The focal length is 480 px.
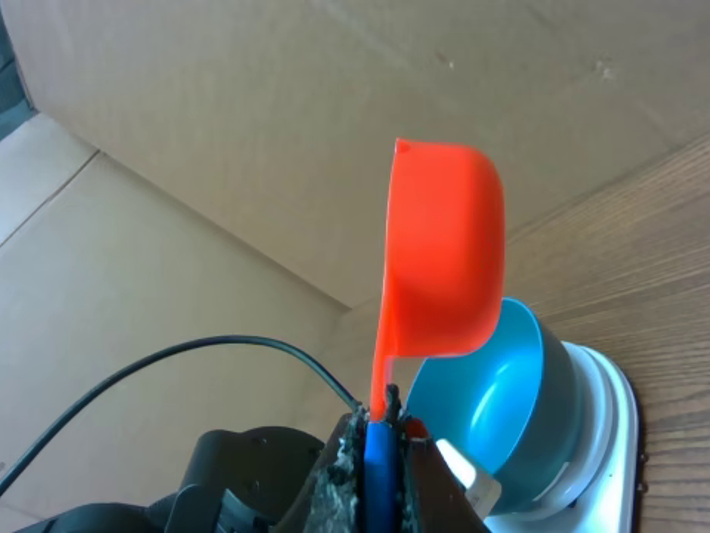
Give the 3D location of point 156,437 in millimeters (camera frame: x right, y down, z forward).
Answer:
(-373, 323, 940)

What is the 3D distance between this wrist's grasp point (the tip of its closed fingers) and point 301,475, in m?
0.137

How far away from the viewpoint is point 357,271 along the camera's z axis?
3.013ft

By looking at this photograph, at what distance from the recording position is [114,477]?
35.45 inches

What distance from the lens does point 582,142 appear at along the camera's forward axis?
1.584 ft

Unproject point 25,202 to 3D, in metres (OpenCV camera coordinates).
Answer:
(-0.627, -0.124, 0.970)

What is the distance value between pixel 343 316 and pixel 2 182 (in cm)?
71.9

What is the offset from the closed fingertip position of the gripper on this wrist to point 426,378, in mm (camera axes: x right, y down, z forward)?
(58, 67, 339)

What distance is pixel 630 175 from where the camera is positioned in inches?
18.90

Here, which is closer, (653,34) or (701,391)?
(701,391)

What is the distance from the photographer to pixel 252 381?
102.9 centimetres

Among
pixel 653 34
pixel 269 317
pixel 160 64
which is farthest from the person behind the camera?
pixel 269 317

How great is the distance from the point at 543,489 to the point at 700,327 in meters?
0.161

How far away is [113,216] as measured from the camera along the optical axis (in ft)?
3.317

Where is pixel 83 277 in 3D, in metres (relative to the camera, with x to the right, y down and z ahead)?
(-0.516, 0.021, 0.961)

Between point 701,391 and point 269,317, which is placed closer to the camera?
point 701,391

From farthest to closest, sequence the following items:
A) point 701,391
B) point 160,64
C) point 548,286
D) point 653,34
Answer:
point 160,64 > point 548,286 > point 653,34 > point 701,391

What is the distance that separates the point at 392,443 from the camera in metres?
0.079

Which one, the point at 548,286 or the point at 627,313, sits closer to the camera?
the point at 627,313

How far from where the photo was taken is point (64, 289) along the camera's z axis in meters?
0.945

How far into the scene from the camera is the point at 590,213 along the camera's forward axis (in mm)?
509

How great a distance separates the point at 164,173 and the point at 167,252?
0.644 feet

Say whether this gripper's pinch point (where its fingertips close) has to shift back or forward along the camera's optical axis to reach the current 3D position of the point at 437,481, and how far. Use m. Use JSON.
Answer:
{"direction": "back", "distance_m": 0.029}

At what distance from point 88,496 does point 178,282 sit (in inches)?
16.14

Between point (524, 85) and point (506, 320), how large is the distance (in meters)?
0.236

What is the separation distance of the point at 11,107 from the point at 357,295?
2537 millimetres

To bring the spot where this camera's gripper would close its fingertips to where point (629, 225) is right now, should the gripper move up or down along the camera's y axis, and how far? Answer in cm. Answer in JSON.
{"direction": "up", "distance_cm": 7.4}
